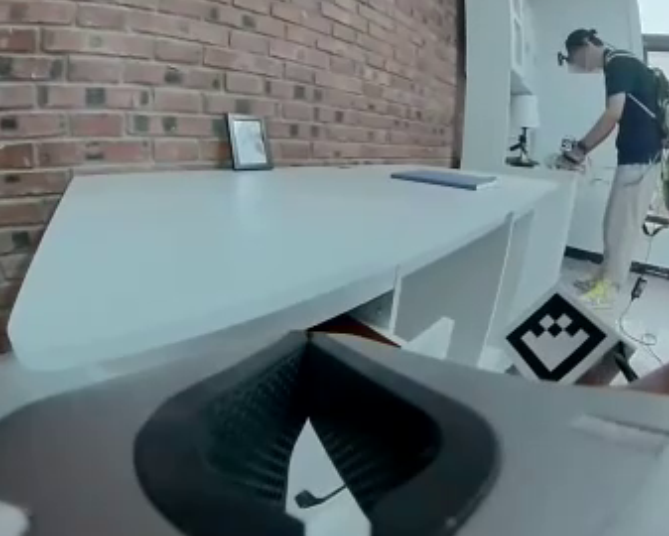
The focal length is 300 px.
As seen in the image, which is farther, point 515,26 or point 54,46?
point 515,26

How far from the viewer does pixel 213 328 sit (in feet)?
0.46

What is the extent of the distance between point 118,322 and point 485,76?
174.5 centimetres

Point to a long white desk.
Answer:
(239, 247)

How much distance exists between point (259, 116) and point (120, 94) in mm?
350

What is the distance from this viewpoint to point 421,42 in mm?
1076

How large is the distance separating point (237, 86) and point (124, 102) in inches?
10.92

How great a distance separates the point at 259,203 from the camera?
1.242 feet

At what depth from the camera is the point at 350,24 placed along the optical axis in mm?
780

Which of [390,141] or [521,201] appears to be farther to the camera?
[390,141]

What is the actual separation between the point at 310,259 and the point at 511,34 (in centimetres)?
167.4

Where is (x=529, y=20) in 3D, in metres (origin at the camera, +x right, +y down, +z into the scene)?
(1.399, -1.571, 1.423)

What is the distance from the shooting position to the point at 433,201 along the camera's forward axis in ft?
1.48

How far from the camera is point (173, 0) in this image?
1.396ft

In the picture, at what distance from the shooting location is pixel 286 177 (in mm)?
613

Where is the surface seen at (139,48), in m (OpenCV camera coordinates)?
(-0.403, -0.437, 0.431)

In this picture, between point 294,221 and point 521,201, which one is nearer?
point 294,221

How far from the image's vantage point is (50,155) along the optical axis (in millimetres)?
403

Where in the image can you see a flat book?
(443,179)
